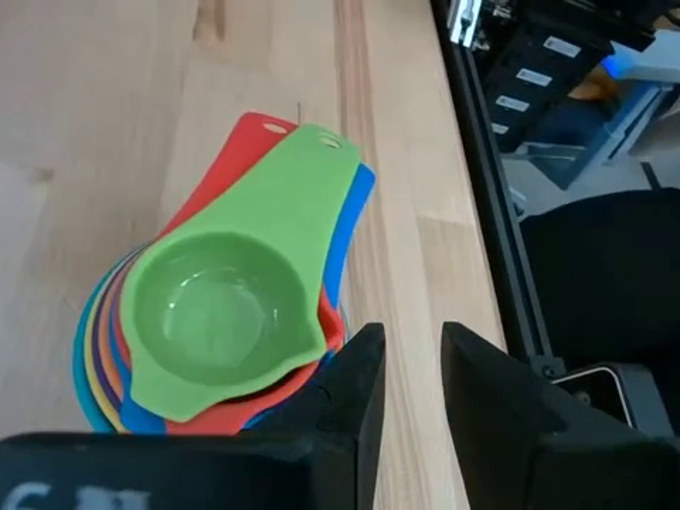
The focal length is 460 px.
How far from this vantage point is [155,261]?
0.457 feet

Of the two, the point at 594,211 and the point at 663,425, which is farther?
the point at 594,211

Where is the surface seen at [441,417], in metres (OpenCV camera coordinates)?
(0.051, 0.081, 0.225)

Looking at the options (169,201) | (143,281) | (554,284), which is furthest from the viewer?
(554,284)

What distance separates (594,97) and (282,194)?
1037 mm

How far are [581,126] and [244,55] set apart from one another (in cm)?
85.0

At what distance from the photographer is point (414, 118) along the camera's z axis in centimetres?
32.9

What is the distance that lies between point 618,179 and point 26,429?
4.126 ft

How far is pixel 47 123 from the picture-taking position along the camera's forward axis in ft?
0.771

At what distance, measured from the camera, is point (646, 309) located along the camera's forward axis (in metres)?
0.486

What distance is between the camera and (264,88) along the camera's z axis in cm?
29.4

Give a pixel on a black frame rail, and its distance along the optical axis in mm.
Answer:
[478,184], 321 mm

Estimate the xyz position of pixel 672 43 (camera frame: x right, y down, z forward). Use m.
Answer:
(0.505, -0.322, 0.663)

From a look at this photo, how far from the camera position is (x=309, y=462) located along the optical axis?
1.38 inches

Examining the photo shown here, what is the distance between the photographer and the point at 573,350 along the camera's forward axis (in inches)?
19.55

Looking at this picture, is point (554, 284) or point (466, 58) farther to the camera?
point (554, 284)

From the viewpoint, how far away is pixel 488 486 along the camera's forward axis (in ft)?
0.241

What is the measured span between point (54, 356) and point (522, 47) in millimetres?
521
